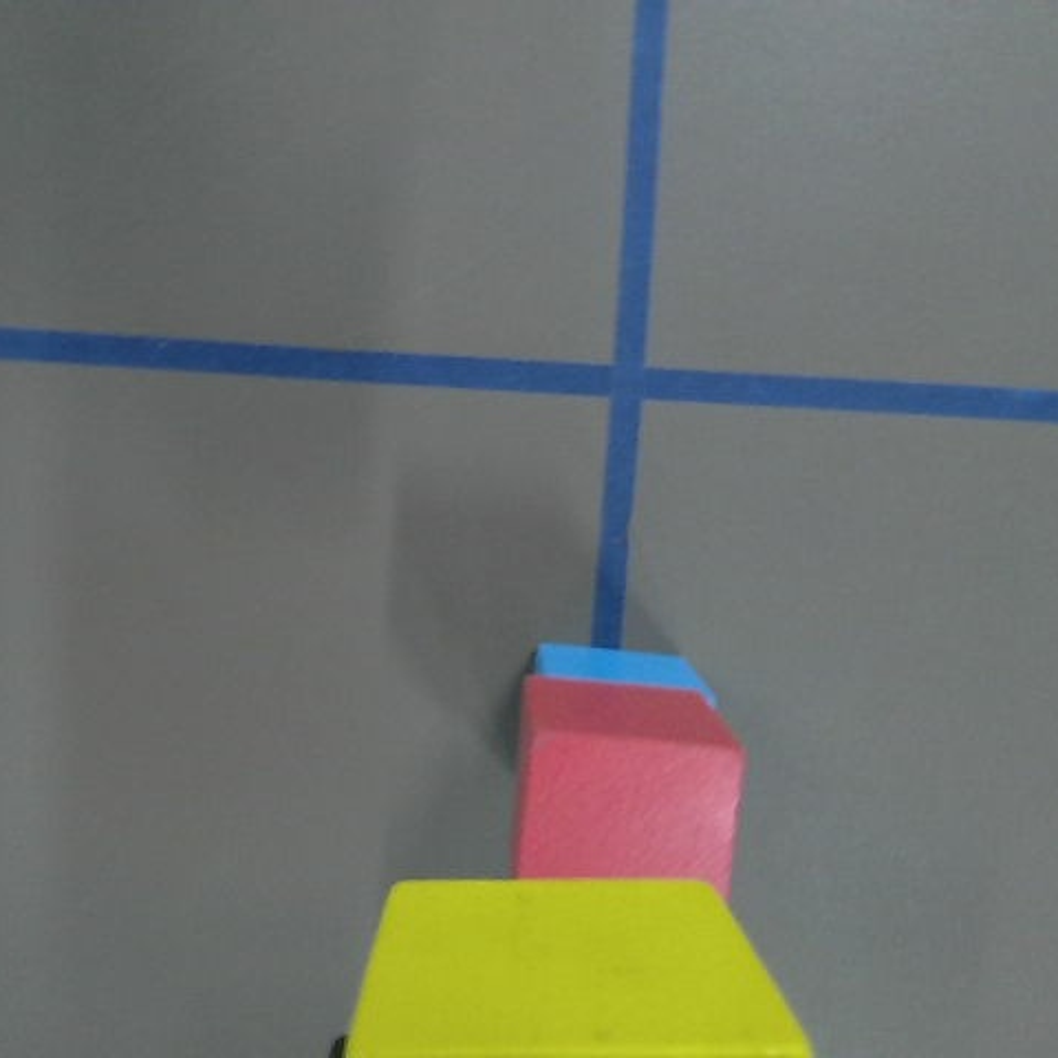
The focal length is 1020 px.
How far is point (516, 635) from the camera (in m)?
0.289
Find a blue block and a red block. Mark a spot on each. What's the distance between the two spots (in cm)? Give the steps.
Blue block: pixel (556, 660), depth: about 27.4 cm
Red block: pixel (629, 770), depth: about 21.2 cm
Offset in the image plane: about 1.9 cm
Depth offset = 27.4 - 21.2 = 6.2 cm
Straight-line distance = sqrt(offset in the image plane^2 + depth offset^2) = sqrt(1.9^2 + 6.2^2) = 6.5 cm
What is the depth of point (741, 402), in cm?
28.2
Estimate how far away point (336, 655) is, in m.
0.290
